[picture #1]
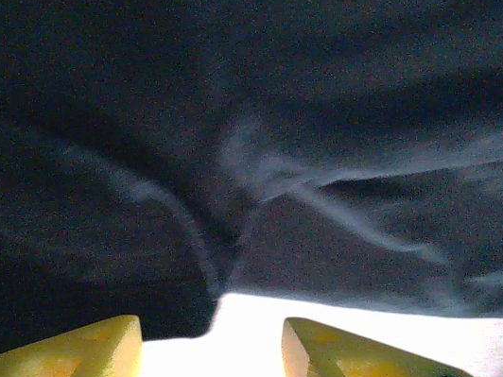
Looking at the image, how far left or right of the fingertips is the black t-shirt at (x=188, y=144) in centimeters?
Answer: 0.9 cm to the left
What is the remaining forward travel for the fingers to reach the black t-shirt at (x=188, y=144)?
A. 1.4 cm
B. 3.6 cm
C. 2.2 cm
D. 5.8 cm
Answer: D
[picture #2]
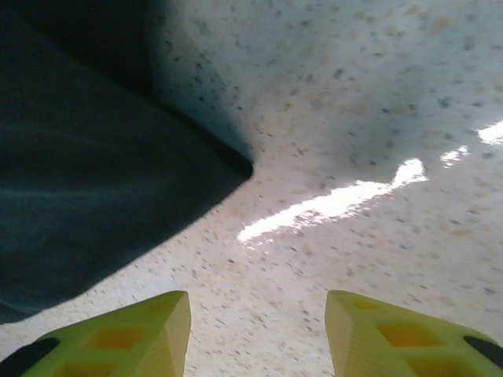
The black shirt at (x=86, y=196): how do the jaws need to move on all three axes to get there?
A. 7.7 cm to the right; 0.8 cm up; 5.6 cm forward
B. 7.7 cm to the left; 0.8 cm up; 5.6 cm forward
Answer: B
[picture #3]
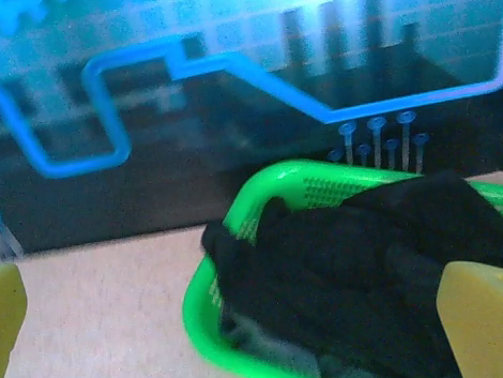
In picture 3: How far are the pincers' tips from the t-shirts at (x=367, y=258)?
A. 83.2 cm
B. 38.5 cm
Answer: B
